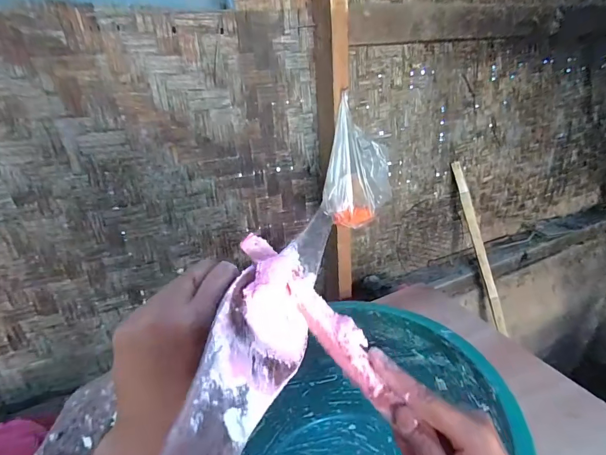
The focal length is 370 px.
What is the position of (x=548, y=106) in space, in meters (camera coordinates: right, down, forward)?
(0.866, -0.425, 1.224)

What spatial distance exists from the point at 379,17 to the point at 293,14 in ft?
0.653

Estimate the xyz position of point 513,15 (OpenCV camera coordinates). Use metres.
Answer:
(0.619, -0.623, 1.030)

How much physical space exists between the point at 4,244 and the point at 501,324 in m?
1.347

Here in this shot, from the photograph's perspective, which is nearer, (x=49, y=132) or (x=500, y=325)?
(x=49, y=132)

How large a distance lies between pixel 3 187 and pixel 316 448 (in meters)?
0.763

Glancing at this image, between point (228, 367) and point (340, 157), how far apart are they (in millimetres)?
705

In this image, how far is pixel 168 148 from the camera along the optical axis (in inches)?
32.50

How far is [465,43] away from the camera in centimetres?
100.7

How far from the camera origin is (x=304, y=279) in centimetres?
24.5

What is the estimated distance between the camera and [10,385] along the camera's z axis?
0.901 m

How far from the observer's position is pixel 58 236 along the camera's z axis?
2.713ft

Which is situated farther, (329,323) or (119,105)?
(119,105)

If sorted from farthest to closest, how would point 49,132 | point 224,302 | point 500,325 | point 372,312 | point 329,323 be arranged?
point 500,325, point 49,132, point 372,312, point 329,323, point 224,302

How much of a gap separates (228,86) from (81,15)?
0.274m

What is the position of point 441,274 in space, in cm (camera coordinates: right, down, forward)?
(49.3, 16.8, 126.2)

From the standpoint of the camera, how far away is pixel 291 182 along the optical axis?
967 millimetres

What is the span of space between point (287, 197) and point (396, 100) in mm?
400

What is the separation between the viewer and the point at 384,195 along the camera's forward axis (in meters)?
0.903

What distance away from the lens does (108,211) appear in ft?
2.762

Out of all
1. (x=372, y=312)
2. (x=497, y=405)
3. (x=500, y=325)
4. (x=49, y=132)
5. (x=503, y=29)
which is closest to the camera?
(x=497, y=405)

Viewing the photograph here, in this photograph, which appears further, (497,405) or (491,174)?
(491,174)

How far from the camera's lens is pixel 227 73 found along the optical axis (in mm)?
811
